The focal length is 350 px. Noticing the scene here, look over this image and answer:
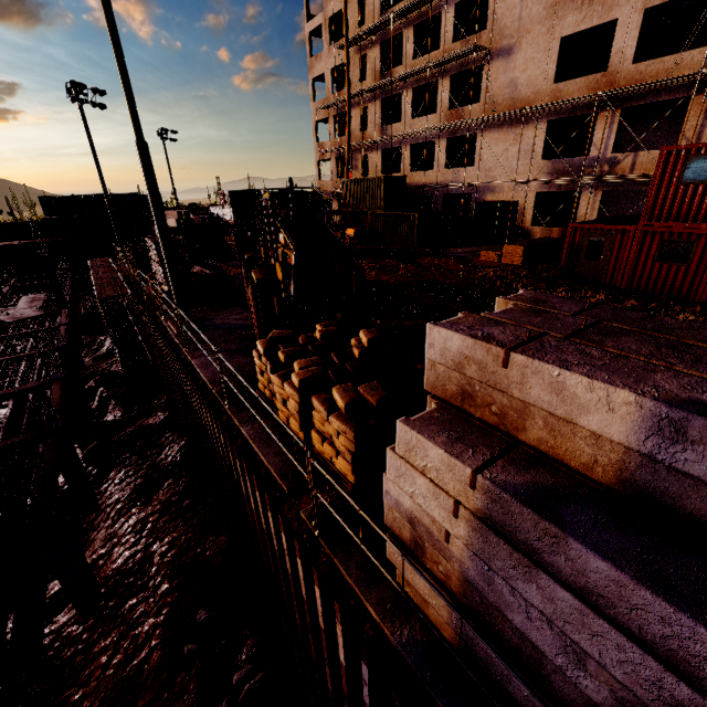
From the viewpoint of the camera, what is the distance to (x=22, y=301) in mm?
30500

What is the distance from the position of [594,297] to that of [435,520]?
46.9 feet

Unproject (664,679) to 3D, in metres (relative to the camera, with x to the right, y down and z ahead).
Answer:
(1.66, 1.74, 1.88)

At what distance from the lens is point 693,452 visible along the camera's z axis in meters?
2.02

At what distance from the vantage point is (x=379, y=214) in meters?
28.7

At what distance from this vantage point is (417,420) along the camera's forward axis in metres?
3.30

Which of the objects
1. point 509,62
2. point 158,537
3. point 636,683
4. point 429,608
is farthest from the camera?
point 509,62

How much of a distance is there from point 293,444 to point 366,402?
185 centimetres

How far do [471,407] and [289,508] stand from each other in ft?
10.9

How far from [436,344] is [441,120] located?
102 feet

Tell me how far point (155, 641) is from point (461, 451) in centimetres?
1084

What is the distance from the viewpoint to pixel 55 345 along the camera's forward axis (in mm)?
20406

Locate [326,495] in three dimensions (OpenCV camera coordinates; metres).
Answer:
(-0.42, 2.18, 5.43)

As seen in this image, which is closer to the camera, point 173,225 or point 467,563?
point 467,563

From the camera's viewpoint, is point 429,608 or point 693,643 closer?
point 693,643

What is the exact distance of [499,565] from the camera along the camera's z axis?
2668 millimetres

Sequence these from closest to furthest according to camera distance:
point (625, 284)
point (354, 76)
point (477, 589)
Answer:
point (477, 589), point (625, 284), point (354, 76)

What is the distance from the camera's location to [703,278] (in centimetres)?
1230

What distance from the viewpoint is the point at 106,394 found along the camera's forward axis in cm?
2150

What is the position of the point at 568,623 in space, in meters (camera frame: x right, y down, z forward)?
(1.40, 1.75, 2.30)

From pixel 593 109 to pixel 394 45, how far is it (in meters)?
18.0

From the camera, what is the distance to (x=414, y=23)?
27.4 metres

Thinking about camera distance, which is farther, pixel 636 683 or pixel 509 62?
pixel 509 62
